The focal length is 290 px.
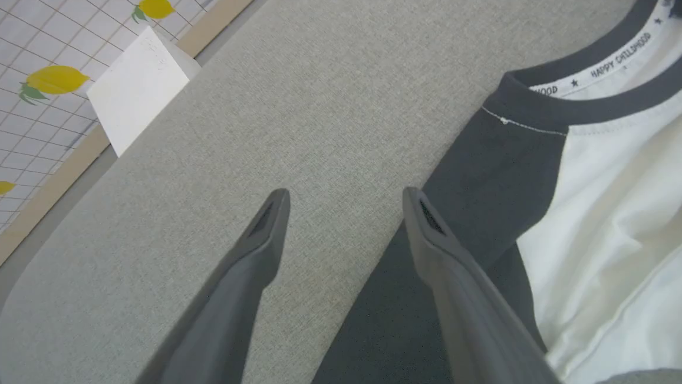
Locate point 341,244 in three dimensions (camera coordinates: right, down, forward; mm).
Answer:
(0, 36, 203)

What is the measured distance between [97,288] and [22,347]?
0.142 metres

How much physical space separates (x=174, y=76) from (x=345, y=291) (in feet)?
1.954

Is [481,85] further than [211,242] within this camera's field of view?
No

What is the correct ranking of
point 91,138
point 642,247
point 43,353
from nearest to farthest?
point 642,247
point 43,353
point 91,138

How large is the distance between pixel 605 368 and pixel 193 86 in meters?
0.363

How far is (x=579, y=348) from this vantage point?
148 mm

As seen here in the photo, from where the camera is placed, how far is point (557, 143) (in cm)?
16.6

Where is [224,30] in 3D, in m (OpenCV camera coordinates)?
(-0.317, -0.439, 0.754)

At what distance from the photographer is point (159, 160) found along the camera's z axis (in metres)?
0.269

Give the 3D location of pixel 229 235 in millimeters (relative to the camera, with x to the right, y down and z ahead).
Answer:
(-89, 34, 228)

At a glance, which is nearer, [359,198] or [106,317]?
[359,198]

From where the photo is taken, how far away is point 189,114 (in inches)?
10.62

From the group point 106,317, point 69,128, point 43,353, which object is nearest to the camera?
point 106,317

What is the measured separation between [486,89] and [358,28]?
0.368ft

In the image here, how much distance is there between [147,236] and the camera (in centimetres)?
25.4

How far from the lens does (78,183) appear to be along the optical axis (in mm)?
801

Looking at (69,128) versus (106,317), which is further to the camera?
(69,128)

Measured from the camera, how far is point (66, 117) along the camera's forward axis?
65.4 cm

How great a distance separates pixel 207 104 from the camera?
0.265 m

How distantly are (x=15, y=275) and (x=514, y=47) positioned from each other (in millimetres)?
1313

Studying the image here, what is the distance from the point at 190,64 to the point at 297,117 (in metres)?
0.598

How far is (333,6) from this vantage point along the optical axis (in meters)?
0.242
